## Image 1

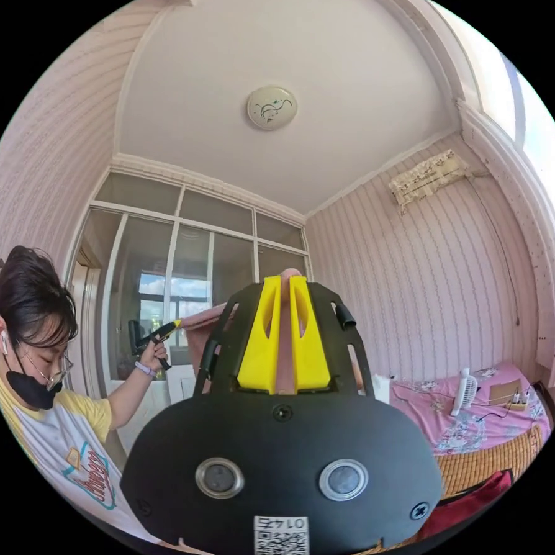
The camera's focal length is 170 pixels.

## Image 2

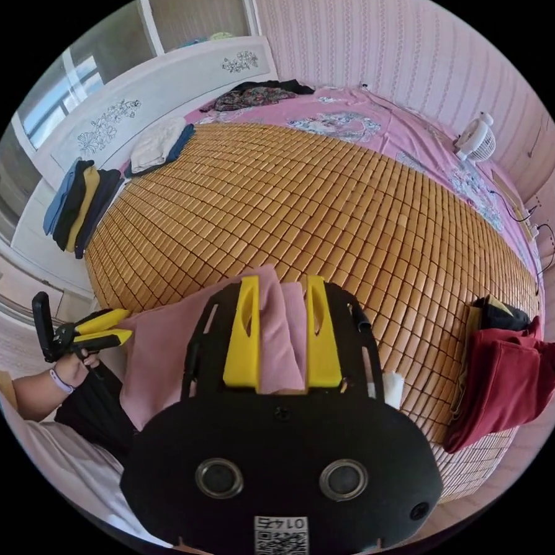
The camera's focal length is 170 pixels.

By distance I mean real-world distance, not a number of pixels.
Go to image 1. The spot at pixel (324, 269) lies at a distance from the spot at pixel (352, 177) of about 1.5 meters.
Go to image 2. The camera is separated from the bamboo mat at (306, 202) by 0.4 meters.
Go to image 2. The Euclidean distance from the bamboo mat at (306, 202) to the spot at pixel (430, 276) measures 0.3 meters.
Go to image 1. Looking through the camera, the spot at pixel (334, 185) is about 2.4 meters away.
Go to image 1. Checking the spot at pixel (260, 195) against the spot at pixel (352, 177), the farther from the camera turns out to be the spot at pixel (260, 195).
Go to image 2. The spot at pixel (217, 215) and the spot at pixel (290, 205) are 0.2 meters apart.
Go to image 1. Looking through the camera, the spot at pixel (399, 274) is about 1.7 meters away.
